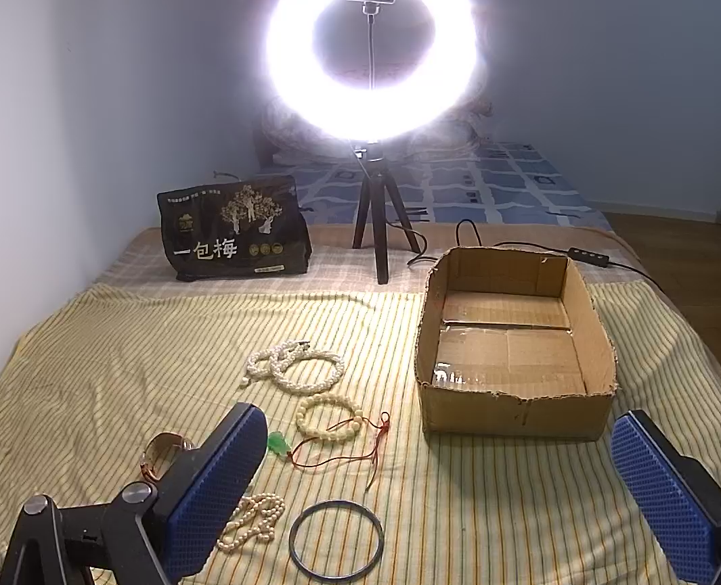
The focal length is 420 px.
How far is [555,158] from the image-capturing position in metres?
1.66

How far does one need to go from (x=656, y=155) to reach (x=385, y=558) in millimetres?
2047

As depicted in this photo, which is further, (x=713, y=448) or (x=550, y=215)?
(x=550, y=215)

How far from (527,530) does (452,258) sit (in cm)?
35.0

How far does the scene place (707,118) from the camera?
1345 mm

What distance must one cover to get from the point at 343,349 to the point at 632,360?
0.33 meters

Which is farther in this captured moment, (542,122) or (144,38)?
(542,122)

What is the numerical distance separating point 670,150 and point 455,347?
1860mm

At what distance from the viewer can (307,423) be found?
37.3 cm

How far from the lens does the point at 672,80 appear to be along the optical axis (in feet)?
4.32

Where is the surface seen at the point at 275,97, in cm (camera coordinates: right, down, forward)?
(-29.8, -62.5, 123.3)

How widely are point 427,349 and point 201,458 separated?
0.33 meters

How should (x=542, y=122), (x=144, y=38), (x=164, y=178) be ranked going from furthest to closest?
1. (x=542, y=122)
2. (x=164, y=178)
3. (x=144, y=38)

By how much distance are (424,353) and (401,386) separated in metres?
0.05

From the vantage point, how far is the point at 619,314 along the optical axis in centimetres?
45.3

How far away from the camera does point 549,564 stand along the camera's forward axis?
22.3cm

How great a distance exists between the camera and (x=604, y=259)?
0.58 meters

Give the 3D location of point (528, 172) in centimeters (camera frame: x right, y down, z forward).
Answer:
(51.2, -37.8, 117.9)

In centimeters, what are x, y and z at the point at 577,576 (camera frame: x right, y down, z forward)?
(13.6, 19.7, 20.6)

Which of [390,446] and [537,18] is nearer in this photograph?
[390,446]

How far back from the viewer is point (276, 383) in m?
0.42

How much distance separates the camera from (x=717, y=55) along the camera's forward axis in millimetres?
1166

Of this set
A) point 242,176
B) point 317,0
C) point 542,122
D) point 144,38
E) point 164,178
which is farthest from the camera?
point 542,122
